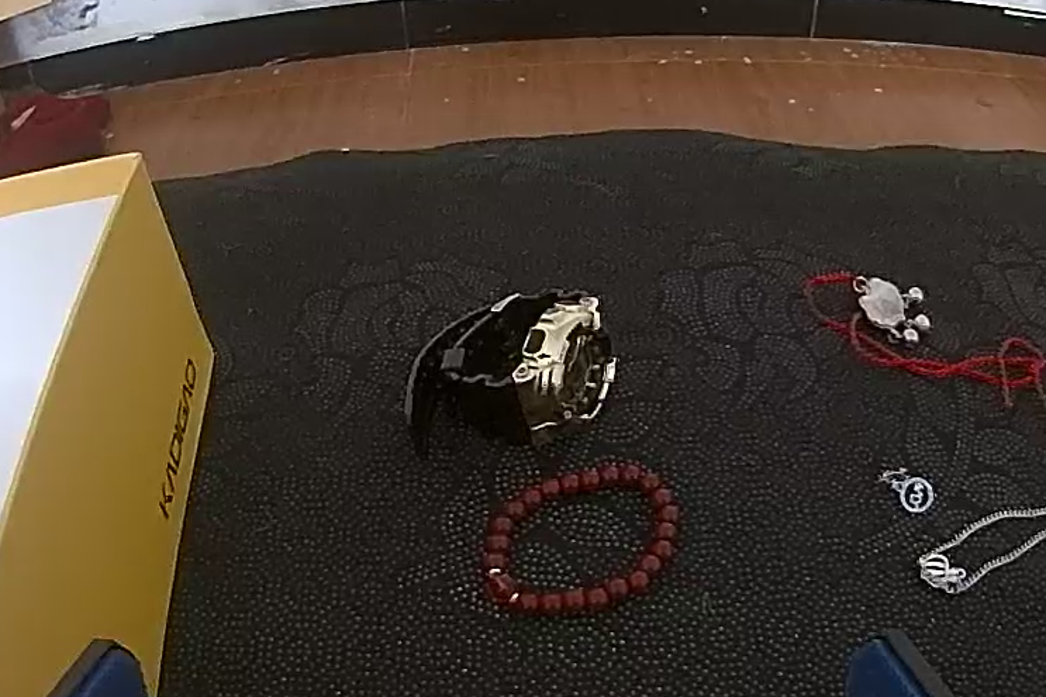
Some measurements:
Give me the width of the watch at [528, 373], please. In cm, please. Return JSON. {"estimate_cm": 8.3}
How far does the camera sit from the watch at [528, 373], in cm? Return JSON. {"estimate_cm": 30.5}
